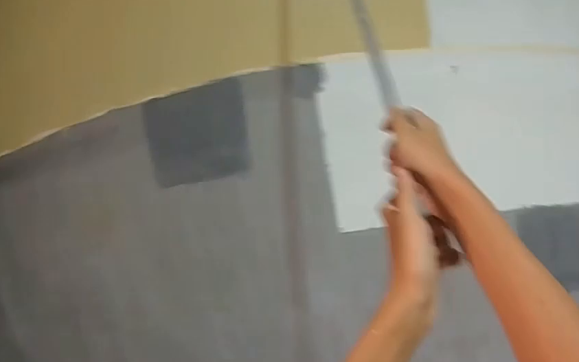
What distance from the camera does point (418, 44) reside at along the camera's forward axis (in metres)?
1.110

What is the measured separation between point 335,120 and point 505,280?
86.9 cm

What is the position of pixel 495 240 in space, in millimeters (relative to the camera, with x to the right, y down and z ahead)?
(173, 46, 324)

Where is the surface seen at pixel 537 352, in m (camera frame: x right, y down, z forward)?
(0.198, 0.133, 0.276)

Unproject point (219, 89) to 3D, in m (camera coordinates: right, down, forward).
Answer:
(-0.193, -0.250, 1.119)

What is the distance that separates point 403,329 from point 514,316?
0.096m

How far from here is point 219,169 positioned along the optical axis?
3.743 feet

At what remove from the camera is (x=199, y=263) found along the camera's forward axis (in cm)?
118.0

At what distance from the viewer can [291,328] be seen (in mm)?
1210

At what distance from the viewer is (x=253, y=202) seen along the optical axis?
1.156m

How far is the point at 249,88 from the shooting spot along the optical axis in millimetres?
1123

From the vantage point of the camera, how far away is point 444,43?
107.4cm

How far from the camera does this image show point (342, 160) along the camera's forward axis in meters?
1.152

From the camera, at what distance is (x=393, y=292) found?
0.343 m
